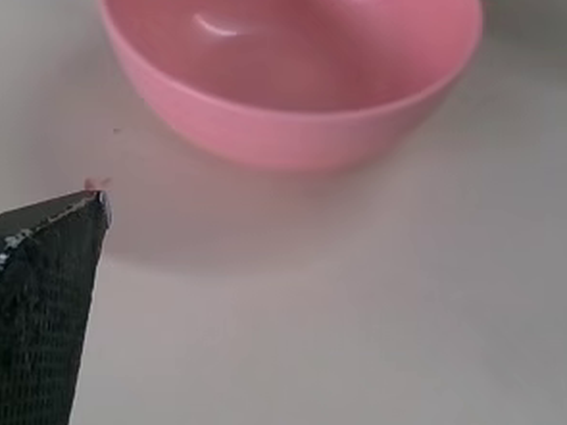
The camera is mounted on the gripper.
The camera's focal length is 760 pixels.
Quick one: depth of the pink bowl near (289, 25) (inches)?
From the viewpoint of this photo, the pink bowl near (289, 25) is 12.1 in away.
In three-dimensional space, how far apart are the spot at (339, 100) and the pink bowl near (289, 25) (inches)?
The distance of the spot at (339, 100) from the pink bowl near (289, 25) is about 1.6 in.
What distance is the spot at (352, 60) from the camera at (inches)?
The depth of the spot at (352, 60) is 11.7 in.
